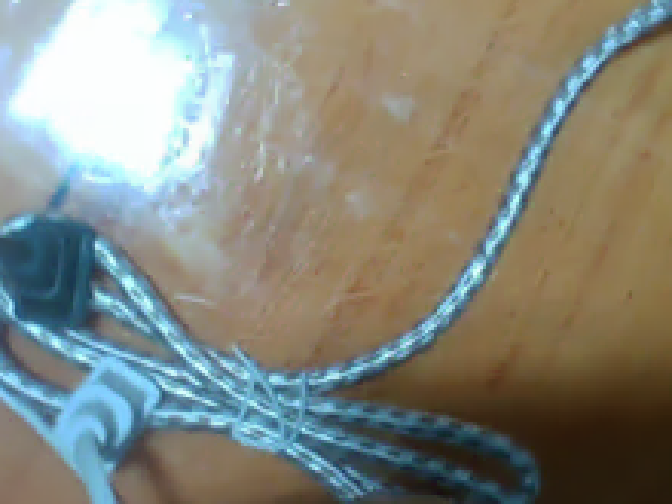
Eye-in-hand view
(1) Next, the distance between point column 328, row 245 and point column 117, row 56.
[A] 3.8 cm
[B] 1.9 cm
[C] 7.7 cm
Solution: C
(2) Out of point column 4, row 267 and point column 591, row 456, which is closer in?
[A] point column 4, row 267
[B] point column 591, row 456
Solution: A
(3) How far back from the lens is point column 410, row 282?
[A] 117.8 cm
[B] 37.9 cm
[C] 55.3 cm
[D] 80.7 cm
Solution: B
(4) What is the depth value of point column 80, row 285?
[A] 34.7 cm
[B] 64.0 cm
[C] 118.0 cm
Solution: A
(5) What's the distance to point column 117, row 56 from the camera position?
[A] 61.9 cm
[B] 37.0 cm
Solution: B
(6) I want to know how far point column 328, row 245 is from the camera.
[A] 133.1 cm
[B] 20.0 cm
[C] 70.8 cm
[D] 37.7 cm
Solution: D
